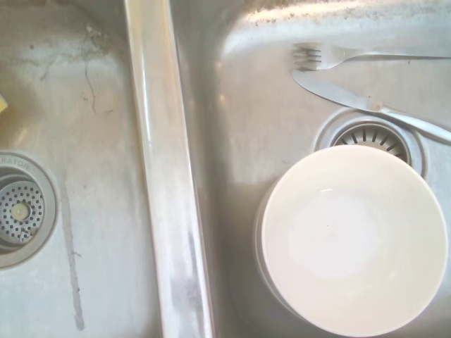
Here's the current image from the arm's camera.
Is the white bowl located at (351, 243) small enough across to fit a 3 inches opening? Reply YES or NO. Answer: NO
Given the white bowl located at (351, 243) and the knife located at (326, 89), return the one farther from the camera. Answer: The knife is the more distant one.
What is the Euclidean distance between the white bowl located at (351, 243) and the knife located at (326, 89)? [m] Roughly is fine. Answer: Roughly 0.17 metres.
